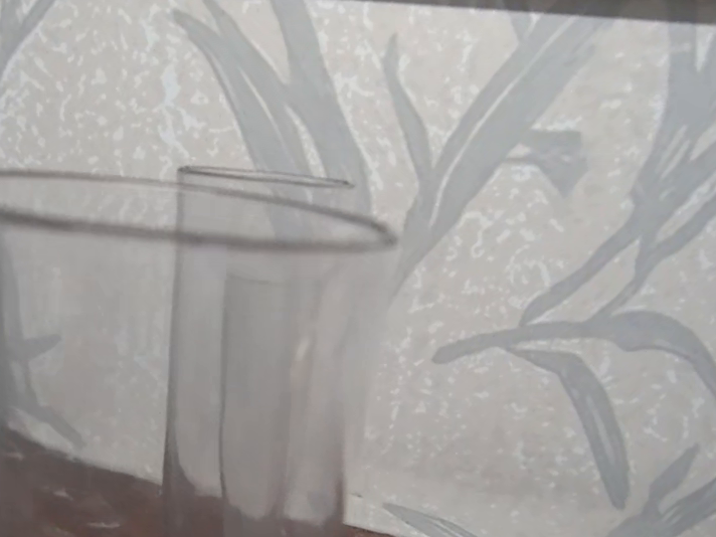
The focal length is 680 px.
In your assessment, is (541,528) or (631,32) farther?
(541,528)

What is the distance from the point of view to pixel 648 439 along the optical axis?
21.24 inches

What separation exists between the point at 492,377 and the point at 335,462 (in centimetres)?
13.5

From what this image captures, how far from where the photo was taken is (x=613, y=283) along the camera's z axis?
0.53 m

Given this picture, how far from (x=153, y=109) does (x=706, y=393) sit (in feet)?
1.45

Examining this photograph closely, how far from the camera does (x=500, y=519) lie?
550mm

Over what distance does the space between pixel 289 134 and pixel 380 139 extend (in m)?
0.07

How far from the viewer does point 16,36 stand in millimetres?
526

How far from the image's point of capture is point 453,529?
1.807 feet

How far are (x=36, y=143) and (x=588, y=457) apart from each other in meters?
0.49

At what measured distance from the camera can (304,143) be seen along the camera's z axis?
0.53 m

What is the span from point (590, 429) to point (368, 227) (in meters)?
0.21

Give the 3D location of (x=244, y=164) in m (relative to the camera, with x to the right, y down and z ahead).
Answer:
(-0.090, -0.072, 0.532)

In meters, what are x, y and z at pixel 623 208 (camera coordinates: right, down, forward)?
(0.170, -0.031, 0.524)

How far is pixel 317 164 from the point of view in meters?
0.53

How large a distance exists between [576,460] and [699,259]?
0.15m

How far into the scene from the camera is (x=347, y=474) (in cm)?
55.3

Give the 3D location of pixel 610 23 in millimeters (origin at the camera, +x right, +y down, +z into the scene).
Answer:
(149, -137, 512)

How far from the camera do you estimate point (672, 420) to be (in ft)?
1.76
